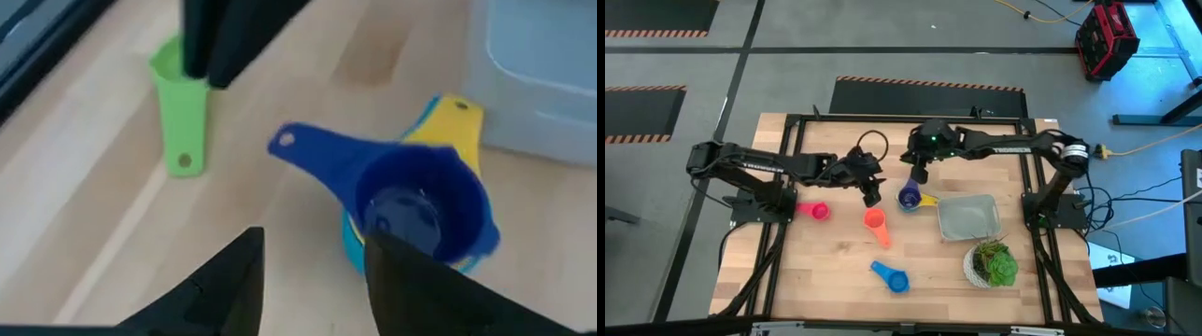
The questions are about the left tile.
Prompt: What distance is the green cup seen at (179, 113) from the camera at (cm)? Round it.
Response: 32

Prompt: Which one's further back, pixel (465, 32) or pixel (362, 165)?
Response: pixel (465, 32)

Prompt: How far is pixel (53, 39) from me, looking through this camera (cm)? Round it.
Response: 36

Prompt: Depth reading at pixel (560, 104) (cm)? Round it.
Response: 26

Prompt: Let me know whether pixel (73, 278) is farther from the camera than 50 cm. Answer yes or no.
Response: no

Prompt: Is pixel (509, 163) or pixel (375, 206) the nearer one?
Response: pixel (375, 206)

